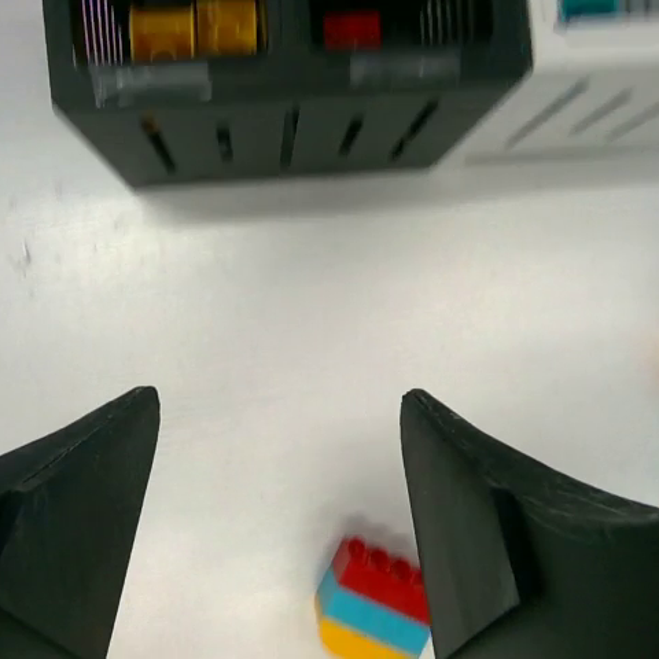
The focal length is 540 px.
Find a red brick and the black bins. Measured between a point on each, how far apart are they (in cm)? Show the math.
Red brick: pixel (352, 28), depth ≈ 30.0 cm
Black bins: pixel (288, 96), depth ≈ 21.1 cm
Offset in the image plane ≈ 8.7 cm
Depth offset = 30.0 − 21.1 = 8.9 cm
Total distance = √(offset in the image plane² + depth offset²) = √(8.7² + 8.9²) = 12.4 cm
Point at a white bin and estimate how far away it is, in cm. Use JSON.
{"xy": [630, 70], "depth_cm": 22.3}
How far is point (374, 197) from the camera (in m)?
0.34
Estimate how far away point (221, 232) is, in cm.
33.5
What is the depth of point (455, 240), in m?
0.34
